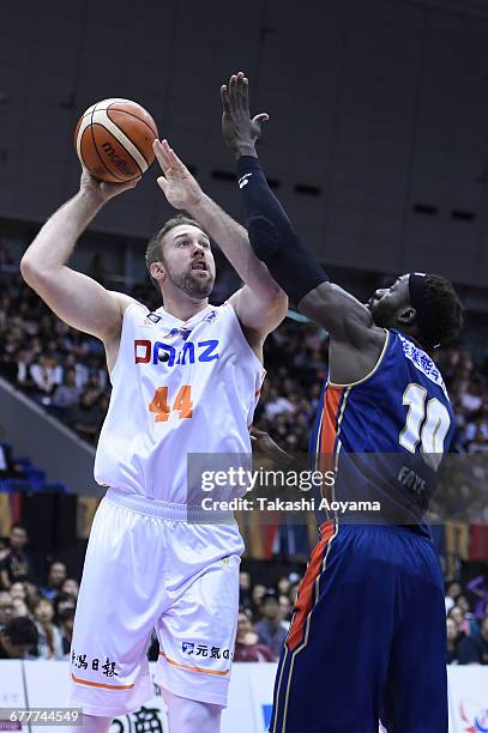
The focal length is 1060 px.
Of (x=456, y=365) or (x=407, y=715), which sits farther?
(x=456, y=365)

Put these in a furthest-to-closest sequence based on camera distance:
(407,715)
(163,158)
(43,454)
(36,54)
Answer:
(36,54), (43,454), (163,158), (407,715)

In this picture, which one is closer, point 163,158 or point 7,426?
point 163,158

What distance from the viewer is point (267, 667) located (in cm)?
698

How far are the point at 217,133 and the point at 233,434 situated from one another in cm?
1951

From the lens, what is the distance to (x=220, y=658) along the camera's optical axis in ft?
13.6

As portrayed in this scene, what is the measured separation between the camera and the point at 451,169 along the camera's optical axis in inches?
982

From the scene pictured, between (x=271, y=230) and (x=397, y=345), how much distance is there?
2.17 feet

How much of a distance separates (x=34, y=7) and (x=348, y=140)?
7420 millimetres

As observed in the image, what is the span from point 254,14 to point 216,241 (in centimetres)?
1997

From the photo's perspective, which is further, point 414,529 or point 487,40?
point 487,40

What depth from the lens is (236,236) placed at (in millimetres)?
4367

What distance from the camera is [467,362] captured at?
907 inches

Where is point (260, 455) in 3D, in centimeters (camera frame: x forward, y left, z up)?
(536, -8, -45)

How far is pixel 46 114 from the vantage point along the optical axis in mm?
22000

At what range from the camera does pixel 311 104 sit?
23688 mm

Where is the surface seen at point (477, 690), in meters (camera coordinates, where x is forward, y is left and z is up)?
(7.27, -1.60, -2.22)

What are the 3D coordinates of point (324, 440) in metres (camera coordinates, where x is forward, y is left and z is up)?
(4.02, -0.30, -0.28)

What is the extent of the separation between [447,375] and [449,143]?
18.9ft

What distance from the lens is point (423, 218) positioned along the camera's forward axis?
2495 cm

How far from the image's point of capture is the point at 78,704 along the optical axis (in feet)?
13.9

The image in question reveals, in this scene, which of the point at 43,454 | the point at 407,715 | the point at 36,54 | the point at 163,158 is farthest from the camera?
the point at 36,54

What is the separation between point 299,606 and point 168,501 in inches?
30.1
